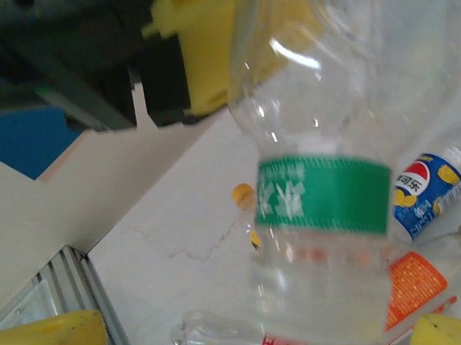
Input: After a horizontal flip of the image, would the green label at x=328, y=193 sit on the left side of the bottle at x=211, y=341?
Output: yes
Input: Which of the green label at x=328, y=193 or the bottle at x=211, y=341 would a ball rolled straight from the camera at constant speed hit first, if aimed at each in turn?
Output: the green label
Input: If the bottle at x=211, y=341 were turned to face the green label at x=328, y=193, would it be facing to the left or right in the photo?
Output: right
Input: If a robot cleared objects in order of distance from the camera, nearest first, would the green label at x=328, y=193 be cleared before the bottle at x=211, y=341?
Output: yes
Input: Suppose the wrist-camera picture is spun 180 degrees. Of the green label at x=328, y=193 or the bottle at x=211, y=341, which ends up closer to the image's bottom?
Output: the green label
